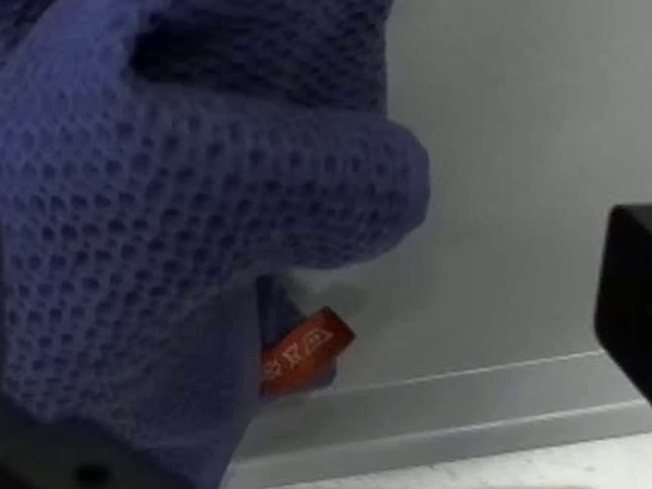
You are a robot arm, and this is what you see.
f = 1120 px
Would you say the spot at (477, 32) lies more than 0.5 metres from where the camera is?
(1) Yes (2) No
2
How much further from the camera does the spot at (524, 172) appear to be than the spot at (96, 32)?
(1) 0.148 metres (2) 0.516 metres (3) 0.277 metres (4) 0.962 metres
1
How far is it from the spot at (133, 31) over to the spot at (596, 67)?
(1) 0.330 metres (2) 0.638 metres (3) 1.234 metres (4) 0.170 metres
4
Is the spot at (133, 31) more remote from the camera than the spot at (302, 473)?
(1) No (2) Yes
1
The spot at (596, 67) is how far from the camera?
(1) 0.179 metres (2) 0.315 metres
2
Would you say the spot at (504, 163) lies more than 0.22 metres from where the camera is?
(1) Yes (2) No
1
